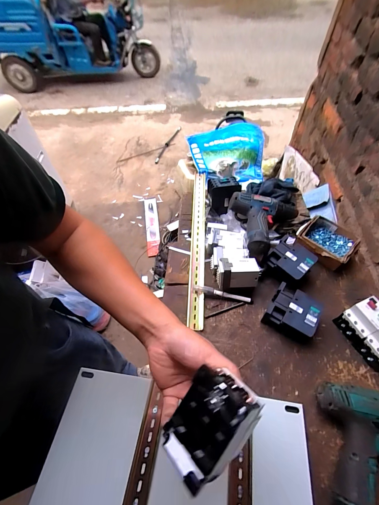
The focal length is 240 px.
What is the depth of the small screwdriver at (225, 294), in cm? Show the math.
Opposite edges: (192, 287), (251, 300)
Actual size across the view ≈ 13.6 cm
Apparent size = √((251 − 192)² + (300 − 287)²) = 60 px
Distance = focal length × actual size ÷ apparent size = 240 × 13.6 ÷ 60 = 54.4 cm
